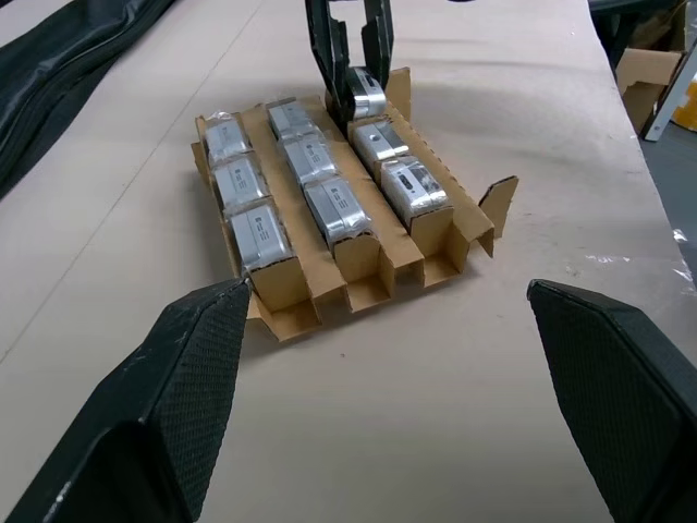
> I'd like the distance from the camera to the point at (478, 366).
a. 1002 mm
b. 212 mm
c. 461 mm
b
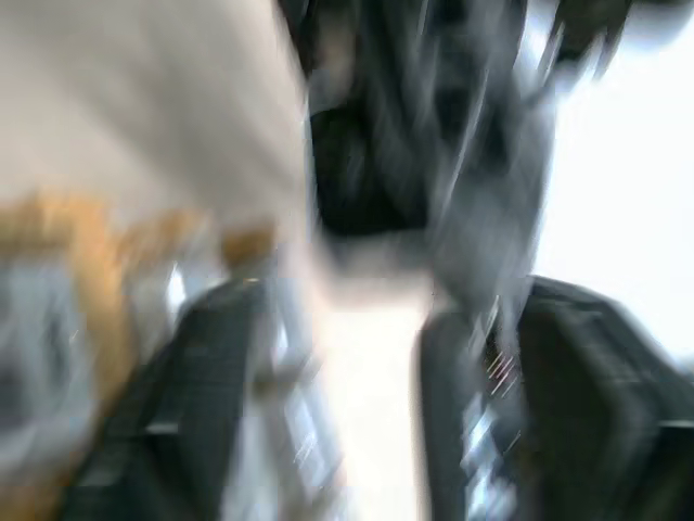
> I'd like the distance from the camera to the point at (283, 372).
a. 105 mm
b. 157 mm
b
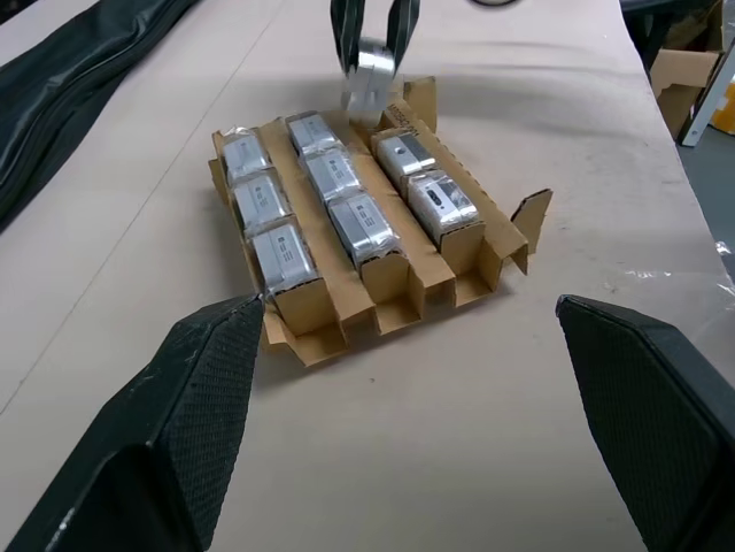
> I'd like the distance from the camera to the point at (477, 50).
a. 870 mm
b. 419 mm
b
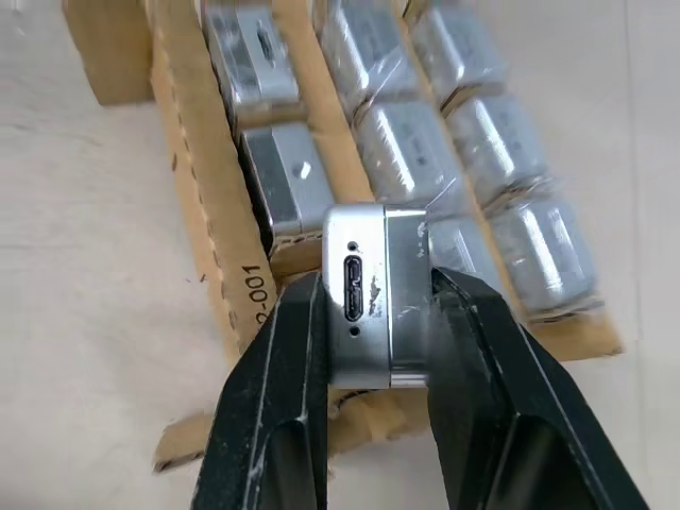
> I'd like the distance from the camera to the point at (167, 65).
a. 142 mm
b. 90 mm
a
